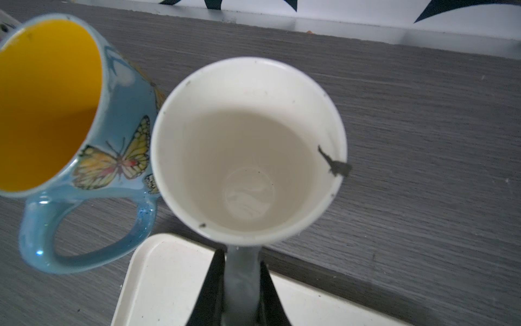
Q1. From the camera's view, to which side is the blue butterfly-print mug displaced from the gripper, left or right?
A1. Left.

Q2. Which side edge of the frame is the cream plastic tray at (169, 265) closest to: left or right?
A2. Left.

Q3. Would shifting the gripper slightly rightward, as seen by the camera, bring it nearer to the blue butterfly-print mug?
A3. No.

